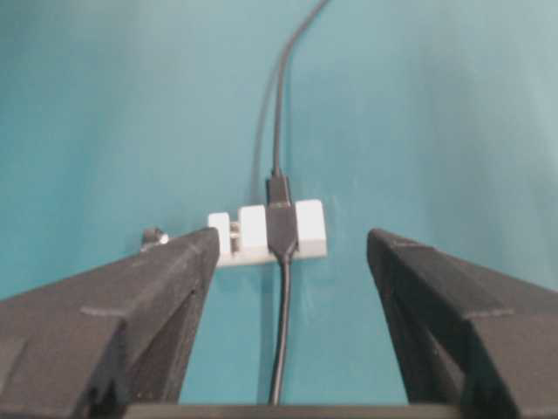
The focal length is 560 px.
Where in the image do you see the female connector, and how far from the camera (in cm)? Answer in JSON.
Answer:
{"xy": [282, 229], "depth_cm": 29.7}

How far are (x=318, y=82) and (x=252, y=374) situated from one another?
0.664 ft

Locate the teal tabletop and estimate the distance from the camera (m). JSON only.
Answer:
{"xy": [453, 106], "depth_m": 0.361}

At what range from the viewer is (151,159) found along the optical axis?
363mm

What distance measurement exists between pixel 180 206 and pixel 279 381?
0.12 metres

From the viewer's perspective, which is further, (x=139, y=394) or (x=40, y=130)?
(x=40, y=130)

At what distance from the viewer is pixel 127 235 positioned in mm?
335

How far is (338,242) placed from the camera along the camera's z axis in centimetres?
32.0

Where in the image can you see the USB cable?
[279, 103]

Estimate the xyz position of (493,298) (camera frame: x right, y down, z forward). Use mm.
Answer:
(40, 16, 98)

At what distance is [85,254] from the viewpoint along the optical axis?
331 millimetres

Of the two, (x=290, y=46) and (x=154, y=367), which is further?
(x=290, y=46)

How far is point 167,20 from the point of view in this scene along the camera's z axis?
16.99 inches

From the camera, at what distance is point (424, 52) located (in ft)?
1.27

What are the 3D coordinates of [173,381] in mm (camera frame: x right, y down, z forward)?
(-22, 41, 130)

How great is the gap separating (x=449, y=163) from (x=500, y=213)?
4.3 cm

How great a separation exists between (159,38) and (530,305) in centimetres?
38.0

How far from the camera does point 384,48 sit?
0.40 metres

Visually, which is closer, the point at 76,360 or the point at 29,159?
the point at 76,360

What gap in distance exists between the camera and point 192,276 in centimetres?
14.1
